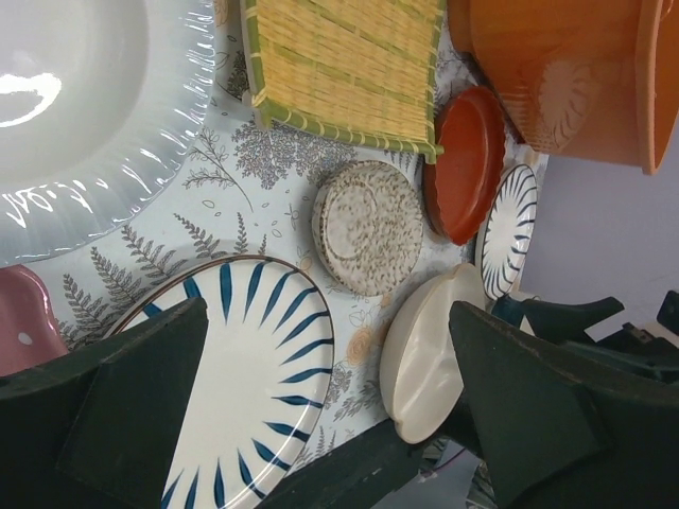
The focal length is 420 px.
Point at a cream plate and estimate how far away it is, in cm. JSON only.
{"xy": [107, 80], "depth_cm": 17.6}
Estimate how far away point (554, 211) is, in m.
0.766
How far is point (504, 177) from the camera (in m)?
0.551
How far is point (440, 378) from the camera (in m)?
0.498
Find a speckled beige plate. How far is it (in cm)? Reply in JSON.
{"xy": [366, 223], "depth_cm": 36.2}
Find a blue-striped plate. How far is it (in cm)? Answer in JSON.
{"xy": [505, 233], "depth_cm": 64.3}
